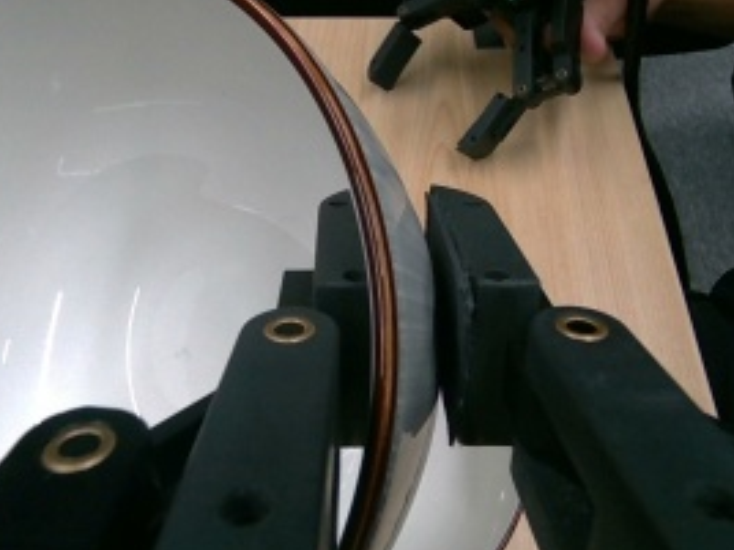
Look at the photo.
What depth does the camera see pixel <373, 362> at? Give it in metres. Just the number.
0.079
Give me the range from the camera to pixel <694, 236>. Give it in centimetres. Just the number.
103.1
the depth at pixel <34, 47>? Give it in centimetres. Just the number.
12.8
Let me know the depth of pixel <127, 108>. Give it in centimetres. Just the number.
14.2
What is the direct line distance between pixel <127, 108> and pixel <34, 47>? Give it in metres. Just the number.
0.023
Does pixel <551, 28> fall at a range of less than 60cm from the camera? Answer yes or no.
yes
